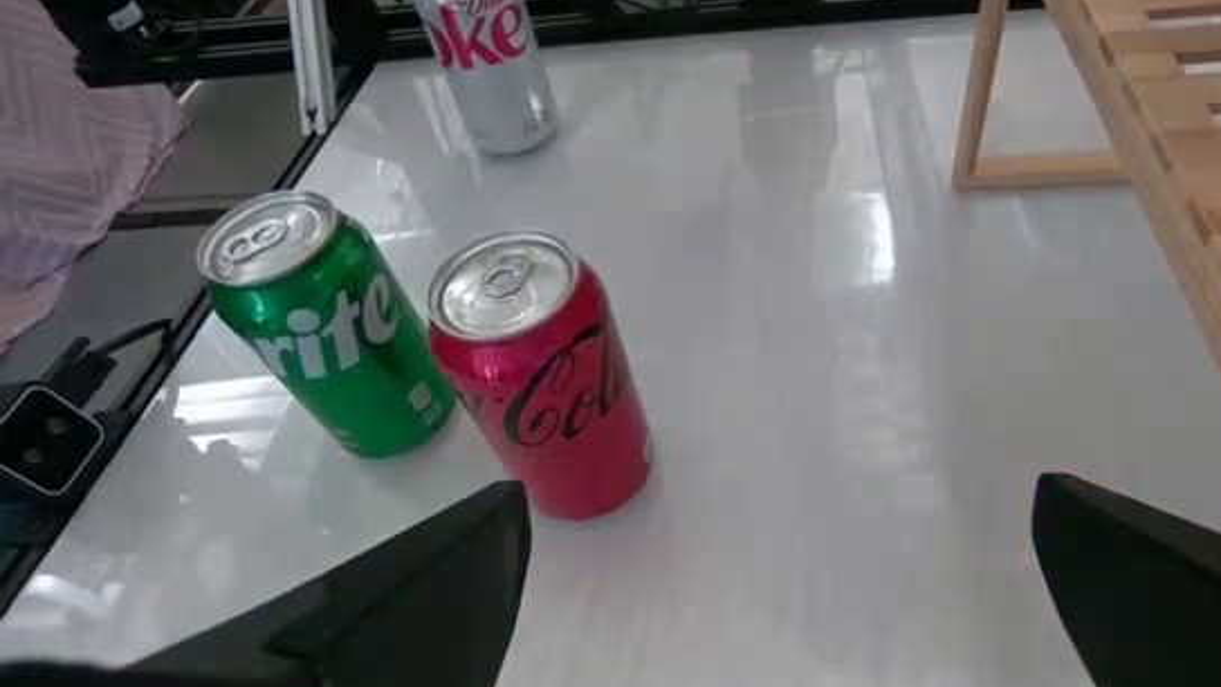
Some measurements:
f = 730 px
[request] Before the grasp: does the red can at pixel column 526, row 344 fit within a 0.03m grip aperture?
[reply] No
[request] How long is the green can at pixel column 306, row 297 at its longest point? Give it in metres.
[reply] About 0.129m
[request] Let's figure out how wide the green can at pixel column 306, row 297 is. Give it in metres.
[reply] About 0.064m
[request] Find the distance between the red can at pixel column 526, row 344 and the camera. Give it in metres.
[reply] About 0.243m
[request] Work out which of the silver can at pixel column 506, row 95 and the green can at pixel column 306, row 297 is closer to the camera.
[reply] The green can
